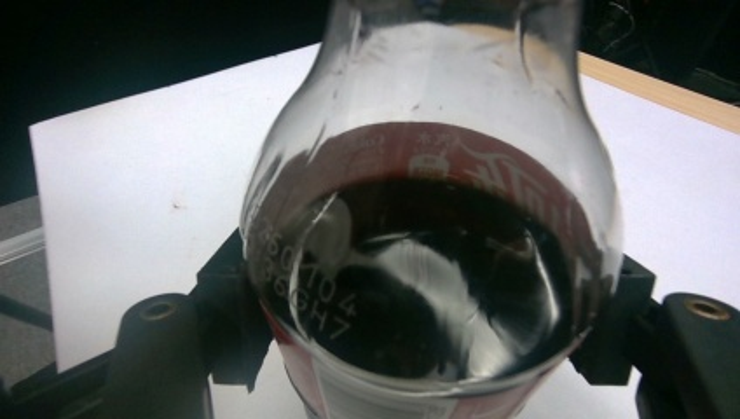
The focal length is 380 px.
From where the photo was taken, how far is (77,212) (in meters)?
0.28

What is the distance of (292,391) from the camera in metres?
0.18

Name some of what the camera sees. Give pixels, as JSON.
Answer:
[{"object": "dark cola bottle", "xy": [431, 236]}]

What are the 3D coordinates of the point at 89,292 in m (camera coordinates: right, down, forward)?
(-0.171, 0.051, 0.230)

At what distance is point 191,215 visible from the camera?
0.27 m

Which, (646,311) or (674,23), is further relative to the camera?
(674,23)

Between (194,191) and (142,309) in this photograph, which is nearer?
(142,309)

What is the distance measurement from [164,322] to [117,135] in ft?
1.17

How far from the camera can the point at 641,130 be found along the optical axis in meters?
0.33

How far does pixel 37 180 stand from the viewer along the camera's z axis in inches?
11.94

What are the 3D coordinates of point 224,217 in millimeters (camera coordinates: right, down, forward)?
(-103, 6, 270)

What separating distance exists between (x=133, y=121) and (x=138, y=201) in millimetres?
124

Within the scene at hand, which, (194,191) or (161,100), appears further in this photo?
(161,100)

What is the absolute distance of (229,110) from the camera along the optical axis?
1.216ft

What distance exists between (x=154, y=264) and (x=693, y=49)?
1.50 meters

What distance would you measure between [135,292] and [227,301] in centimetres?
19.8

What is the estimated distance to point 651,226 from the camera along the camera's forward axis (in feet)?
0.83

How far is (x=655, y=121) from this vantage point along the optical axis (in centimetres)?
33.9
